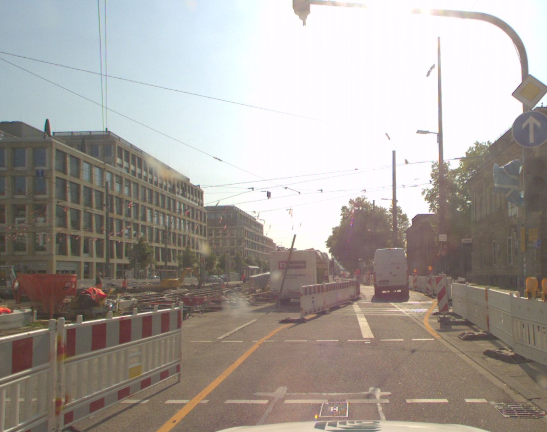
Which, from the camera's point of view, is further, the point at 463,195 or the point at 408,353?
the point at 463,195

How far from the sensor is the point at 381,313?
13016mm

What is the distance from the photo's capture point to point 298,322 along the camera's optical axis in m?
11.5

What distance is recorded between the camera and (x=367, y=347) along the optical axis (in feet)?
24.0

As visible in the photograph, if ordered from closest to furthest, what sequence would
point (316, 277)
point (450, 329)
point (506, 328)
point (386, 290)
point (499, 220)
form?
point (506, 328)
point (450, 329)
point (316, 277)
point (386, 290)
point (499, 220)

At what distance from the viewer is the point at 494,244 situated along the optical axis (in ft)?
103

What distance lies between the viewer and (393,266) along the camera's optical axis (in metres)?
20.8

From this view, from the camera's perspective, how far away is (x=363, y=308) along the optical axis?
48.7 ft

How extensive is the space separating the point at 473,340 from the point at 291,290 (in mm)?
10309

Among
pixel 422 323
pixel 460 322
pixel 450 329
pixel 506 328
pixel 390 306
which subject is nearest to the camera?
pixel 506 328

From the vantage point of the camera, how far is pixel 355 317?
39.5 ft

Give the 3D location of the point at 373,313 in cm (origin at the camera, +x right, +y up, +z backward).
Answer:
(337, -327, -1313)

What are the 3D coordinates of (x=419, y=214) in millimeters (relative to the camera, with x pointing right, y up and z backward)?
(26588, 455, -71129)

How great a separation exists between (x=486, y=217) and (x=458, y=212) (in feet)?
86.3

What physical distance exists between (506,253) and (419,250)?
37.6 meters

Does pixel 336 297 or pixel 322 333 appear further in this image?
pixel 336 297

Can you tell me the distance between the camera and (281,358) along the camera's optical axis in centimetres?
686

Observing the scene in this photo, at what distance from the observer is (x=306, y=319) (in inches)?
457

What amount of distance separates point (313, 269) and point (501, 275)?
61.4 feet

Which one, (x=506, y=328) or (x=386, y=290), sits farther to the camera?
(x=386, y=290)

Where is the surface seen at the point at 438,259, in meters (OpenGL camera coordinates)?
(27.64, -6.91, -64.18)

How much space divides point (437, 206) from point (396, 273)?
4736cm

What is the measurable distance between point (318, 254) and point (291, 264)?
1.54m
